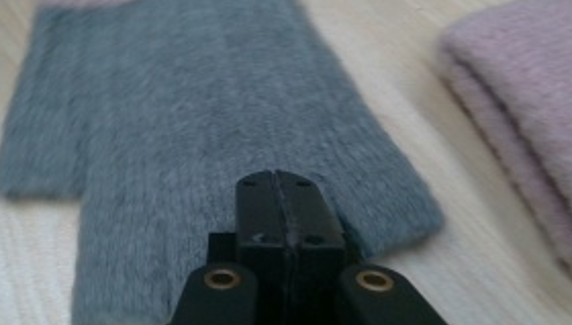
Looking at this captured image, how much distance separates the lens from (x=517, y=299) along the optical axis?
0.11 metres

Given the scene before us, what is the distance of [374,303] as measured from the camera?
0.07 metres

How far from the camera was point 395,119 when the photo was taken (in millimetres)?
134

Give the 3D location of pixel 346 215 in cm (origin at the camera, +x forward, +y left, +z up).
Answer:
(9.6, -1.2, -1.1)

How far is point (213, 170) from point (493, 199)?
74 millimetres

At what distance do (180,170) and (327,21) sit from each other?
7.8cm

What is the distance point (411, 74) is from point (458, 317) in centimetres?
7.1

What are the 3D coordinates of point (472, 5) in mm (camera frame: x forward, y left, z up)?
(154, -60, 51)

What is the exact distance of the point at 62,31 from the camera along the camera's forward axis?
5.83 inches

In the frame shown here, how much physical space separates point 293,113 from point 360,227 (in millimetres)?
35

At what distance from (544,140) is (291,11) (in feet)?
0.26

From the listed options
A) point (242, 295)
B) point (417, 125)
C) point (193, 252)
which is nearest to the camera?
point (242, 295)

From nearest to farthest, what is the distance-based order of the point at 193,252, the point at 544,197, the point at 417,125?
the point at 193,252
the point at 544,197
the point at 417,125

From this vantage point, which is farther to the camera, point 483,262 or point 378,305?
point 483,262

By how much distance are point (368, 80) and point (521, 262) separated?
0.210 feet

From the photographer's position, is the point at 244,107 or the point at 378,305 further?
the point at 244,107

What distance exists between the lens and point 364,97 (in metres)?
0.13

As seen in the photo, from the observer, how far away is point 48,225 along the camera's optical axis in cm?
11.7

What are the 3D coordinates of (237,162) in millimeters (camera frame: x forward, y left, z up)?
(104, 12, 0)

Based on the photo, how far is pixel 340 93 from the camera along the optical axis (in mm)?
120

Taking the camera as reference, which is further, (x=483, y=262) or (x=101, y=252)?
(x=483, y=262)

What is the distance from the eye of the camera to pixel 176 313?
60 millimetres

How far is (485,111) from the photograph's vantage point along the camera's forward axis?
0.402 ft
